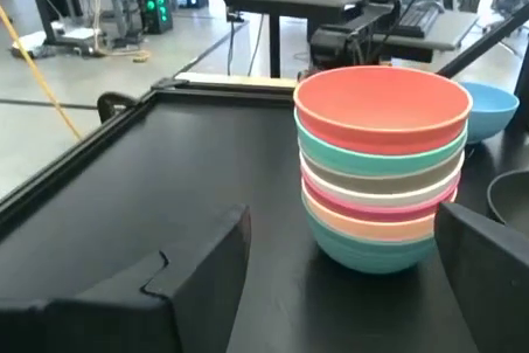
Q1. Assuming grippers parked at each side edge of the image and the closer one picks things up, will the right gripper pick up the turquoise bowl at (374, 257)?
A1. yes

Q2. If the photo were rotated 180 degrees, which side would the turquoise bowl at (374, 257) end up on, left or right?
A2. left

